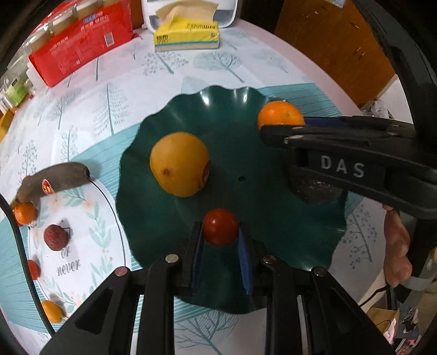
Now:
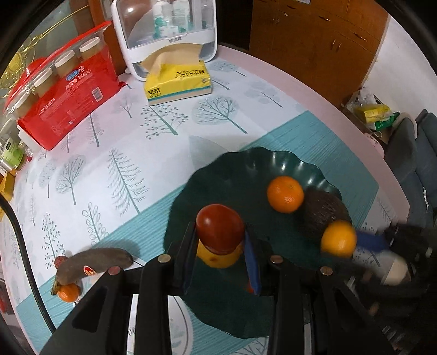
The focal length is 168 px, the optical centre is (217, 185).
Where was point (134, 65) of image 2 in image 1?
[151, 17]
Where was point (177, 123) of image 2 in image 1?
[176, 65]
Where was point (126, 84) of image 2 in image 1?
[138, 35]
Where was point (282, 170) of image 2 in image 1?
hidden
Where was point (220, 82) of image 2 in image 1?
[230, 43]
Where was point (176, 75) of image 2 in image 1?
[186, 26]
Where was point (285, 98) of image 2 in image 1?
[293, 68]
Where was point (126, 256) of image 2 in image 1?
[83, 169]
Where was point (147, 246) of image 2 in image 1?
[109, 167]
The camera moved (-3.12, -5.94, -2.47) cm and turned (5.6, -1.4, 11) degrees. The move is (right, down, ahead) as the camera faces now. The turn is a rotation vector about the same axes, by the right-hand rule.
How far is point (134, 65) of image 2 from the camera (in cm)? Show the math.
Same point in image 1: (151, 17)
Lens distortion: too large to triangulate
Depth ≈ 29.9 cm
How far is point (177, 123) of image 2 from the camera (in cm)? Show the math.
Same point in image 1: (176, 65)
Lens distortion: too large to triangulate
Depth ≈ 28.2 cm
